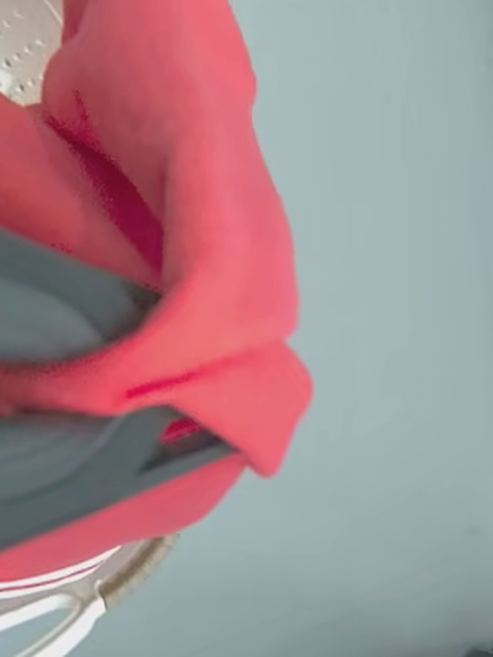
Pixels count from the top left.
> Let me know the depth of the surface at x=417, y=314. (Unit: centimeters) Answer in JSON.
{"answer_cm": 61.6}
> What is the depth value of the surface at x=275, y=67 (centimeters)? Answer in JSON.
{"answer_cm": 53.6}
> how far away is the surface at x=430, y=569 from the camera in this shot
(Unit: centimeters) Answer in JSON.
{"answer_cm": 64.5}
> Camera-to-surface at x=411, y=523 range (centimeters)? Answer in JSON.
{"answer_cm": 63.1}
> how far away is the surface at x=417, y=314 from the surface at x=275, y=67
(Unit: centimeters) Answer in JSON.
{"answer_cm": 21.6}
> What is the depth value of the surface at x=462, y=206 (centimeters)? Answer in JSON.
{"answer_cm": 62.9}
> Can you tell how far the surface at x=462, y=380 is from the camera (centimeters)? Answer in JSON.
{"answer_cm": 64.5}
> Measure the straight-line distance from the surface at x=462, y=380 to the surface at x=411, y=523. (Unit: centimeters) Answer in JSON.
{"answer_cm": 12.8}
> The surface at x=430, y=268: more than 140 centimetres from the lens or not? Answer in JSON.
{"answer": false}
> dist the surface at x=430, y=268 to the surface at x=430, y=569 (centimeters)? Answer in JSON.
{"answer_cm": 25.8}
